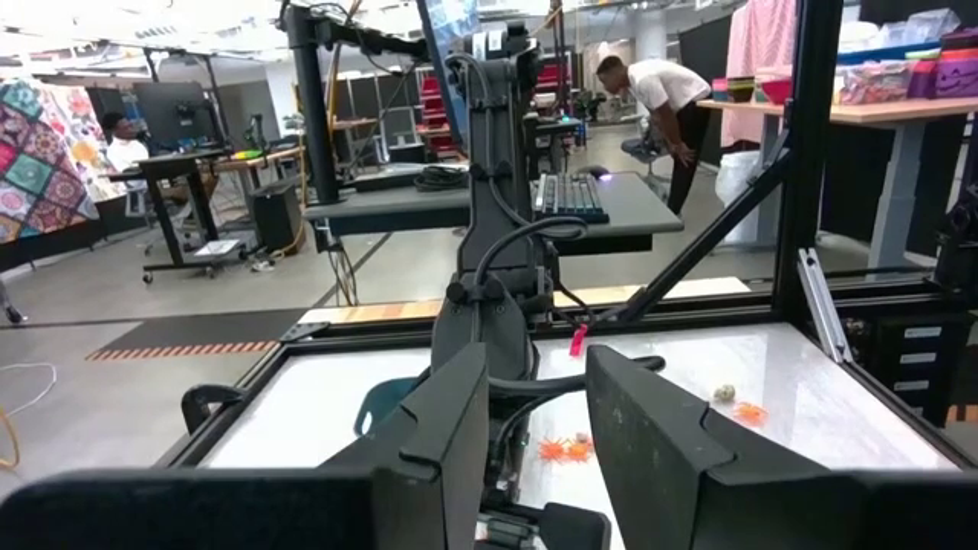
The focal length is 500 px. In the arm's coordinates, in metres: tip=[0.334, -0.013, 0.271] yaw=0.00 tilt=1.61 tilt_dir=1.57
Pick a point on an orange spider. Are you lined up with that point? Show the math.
Orange spider: pixel (552, 448)
Going straight down, the gripper lands: below the image
Gap right in the image ≈ 0.023 m
Gap up in the image ≈ 0.318 m
Image right, in the arm's axes = (cos(yaw), sin(yaw)) = (cos(0.00), sin(0.00)) = (1.000, 0.000)
Image up, in the arm's axes = (-sin(yaw), cos(yaw)) = (0.000, 1.000)
Move = gap right * image right + gap up * image up = 0.023 * (1.000, 0.000) + 0.318 * (0.000, 1.000) = (0.023, 0.318) m
Target = tip + move = (0.334, -0.013) + (0.023, 0.318) = (0.357, 0.305) m
Distance to move = sqrt(0.023^2 + 0.318^2) = 0.319 m
Lined up (within 0.02 m)? 0.319 >= 0.02, so no
